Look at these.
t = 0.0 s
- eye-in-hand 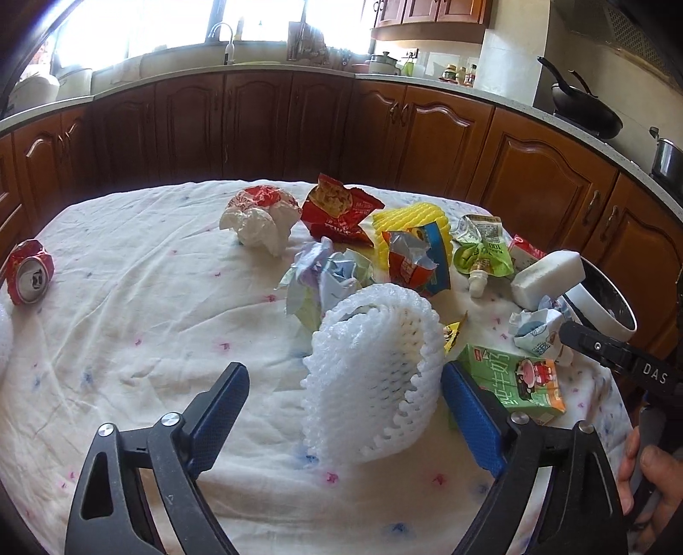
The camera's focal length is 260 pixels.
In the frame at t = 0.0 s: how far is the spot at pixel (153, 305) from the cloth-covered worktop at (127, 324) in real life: They're about 34 millimetres apart.
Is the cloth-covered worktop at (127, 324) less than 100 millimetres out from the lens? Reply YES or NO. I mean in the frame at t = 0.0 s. NO
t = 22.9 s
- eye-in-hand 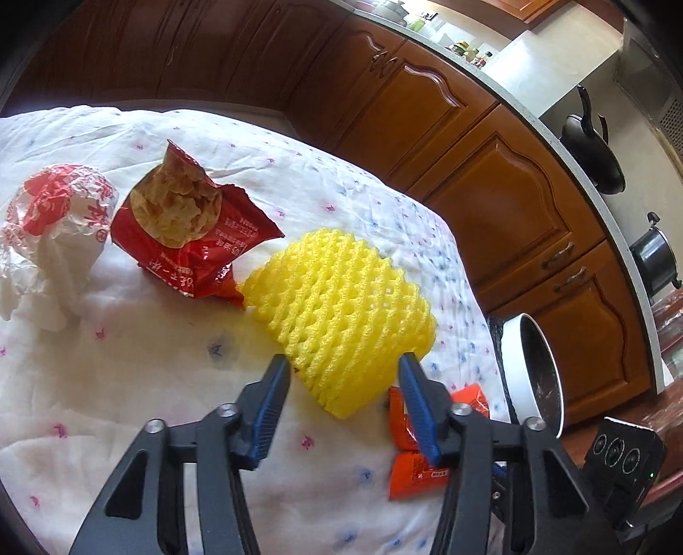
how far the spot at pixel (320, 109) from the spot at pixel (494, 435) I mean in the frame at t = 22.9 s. It's about 1286 millimetres.
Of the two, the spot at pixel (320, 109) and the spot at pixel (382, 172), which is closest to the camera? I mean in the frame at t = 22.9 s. The spot at pixel (382, 172) is nearer.
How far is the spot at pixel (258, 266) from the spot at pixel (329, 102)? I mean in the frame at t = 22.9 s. They're about 1131 millimetres apart.
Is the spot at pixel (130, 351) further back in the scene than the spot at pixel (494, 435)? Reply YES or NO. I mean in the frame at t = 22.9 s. YES
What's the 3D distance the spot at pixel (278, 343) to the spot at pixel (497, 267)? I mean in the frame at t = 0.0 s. I get 249 millimetres.
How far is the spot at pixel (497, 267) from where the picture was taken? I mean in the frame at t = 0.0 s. That's 272 millimetres.
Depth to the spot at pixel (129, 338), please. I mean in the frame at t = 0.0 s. Roughly 182 millimetres.
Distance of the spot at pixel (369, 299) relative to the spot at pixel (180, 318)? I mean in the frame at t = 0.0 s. Around 183 millimetres, point to point.
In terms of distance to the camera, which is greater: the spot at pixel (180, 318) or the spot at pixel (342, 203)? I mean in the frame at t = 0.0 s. The spot at pixel (342, 203) sits farther back.
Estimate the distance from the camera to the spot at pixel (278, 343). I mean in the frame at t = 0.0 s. About 212 millimetres from the camera.
